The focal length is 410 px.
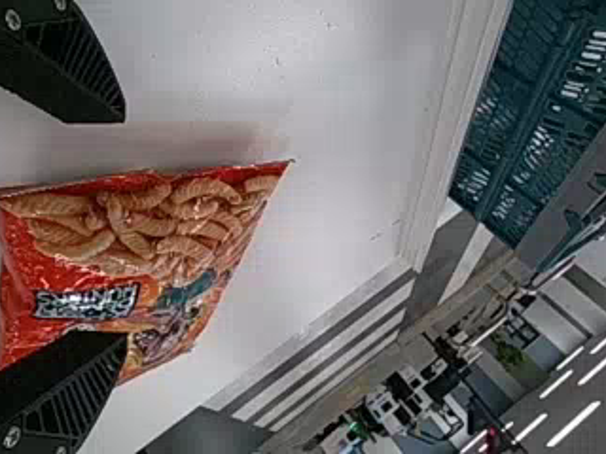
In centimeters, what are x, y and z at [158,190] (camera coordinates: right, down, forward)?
(-7.7, -2.0, 21.4)

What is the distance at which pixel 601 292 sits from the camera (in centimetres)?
1200.7

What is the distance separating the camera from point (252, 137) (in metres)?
0.276

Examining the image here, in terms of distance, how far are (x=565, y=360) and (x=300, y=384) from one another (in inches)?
502.47

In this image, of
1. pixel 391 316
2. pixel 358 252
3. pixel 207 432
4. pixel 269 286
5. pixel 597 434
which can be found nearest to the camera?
pixel 269 286

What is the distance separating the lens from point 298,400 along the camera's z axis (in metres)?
5.201

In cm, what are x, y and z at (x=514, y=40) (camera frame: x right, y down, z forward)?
(16.5, -14.7, 33.1)

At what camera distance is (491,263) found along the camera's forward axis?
6.588 meters

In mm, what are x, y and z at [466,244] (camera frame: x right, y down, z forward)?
(1784, 196, 4616)

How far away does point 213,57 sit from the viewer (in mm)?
215

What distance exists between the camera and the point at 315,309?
0.609 metres

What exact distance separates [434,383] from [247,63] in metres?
10.173

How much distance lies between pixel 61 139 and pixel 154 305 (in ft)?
0.362

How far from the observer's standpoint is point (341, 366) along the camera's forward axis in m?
5.288

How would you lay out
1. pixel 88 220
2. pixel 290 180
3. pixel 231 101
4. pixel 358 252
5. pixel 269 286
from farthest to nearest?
pixel 358 252 → pixel 269 286 → pixel 290 180 → pixel 231 101 → pixel 88 220

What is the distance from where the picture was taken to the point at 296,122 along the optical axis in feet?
0.962

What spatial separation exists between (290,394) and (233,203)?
4838 millimetres

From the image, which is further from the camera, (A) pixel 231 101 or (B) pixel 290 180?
(B) pixel 290 180

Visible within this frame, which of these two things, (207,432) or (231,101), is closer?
(231,101)

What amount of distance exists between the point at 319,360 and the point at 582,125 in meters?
4.226

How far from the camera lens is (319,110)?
30.0cm

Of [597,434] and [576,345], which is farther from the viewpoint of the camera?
[576,345]

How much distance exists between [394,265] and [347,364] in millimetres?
2452
